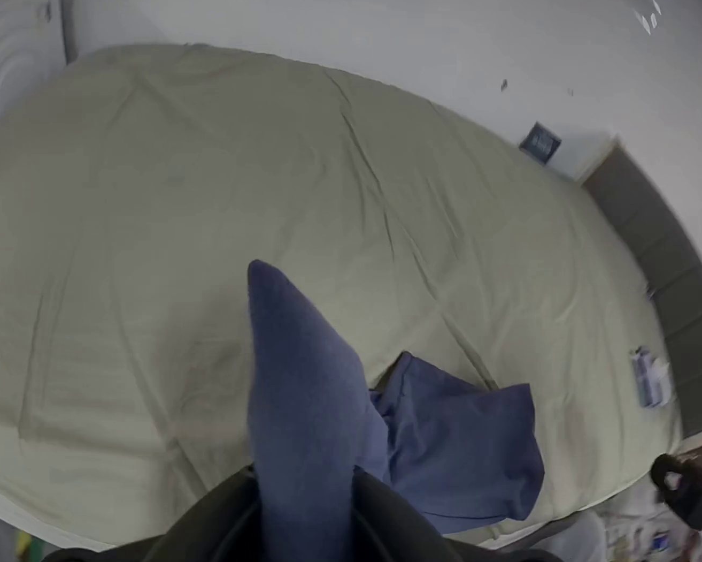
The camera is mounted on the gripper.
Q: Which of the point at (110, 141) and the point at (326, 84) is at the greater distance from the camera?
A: The point at (326, 84).
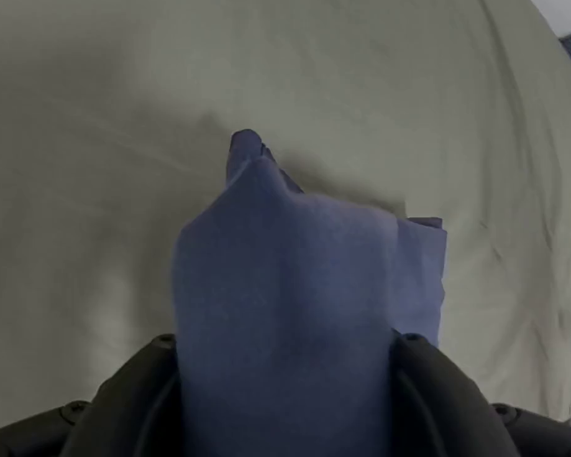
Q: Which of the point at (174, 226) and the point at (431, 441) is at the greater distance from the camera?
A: The point at (174, 226).
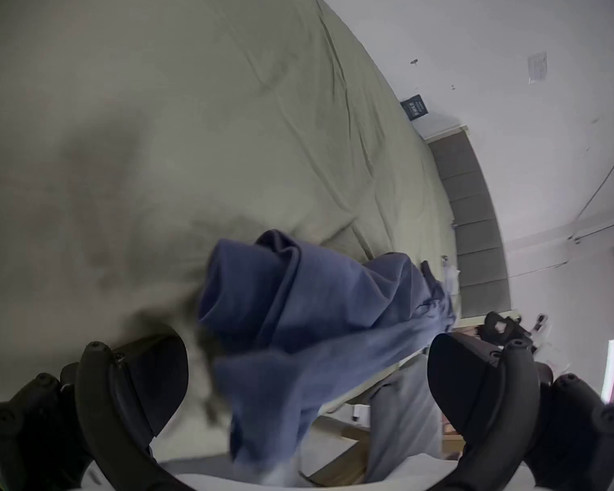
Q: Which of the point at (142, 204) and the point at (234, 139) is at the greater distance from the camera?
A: The point at (234, 139).
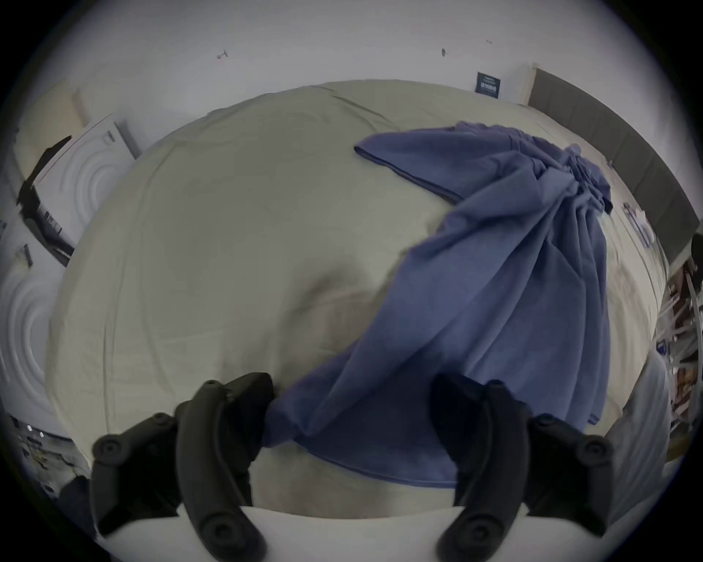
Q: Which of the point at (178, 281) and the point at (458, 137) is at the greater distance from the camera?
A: The point at (458, 137).
